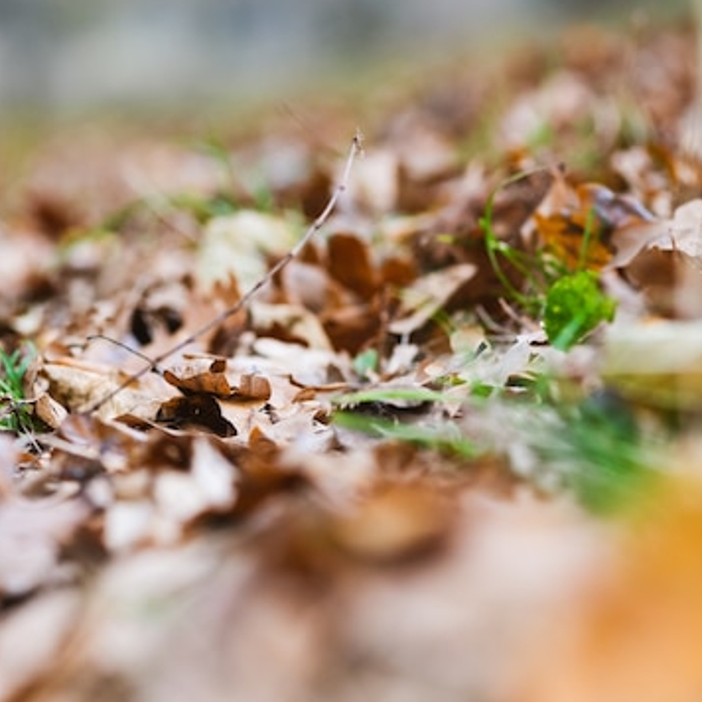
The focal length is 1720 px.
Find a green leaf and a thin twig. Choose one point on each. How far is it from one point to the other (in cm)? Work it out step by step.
Green leaf: at (574, 308), depth ≈ 71.3 cm
Thin twig: at (255, 286), depth ≈ 73.7 cm
Gap in the image plane ≈ 13.3 cm
Depth gap = 73.7 - 71.3 = 2.4 cm
Straight-line distance = sqrt(gap in the image plane^2 + depth gap^2) = sqrt(13.3^2 + 2.4^2) = 13.5 cm
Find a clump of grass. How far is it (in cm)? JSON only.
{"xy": [0, 385], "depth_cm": 76.3}
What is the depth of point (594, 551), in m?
0.49
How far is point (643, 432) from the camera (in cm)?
60.2
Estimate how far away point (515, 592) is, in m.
0.48
